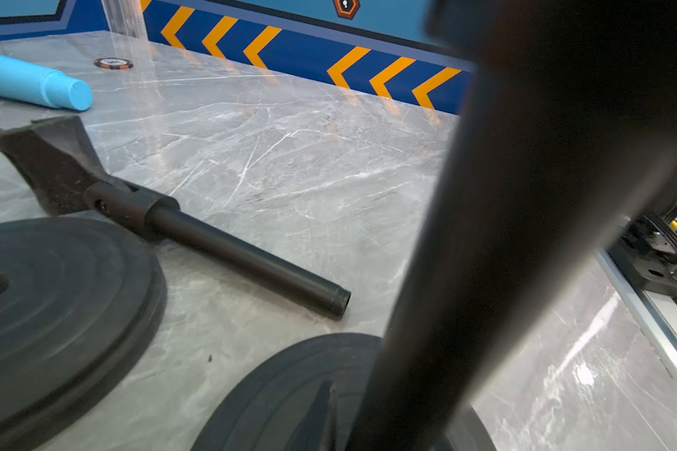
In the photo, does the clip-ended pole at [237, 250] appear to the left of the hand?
Yes.

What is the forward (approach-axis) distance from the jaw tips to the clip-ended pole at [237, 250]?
2.9 inches ahead.

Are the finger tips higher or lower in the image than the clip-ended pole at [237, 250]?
The finger tips are lower in the image.

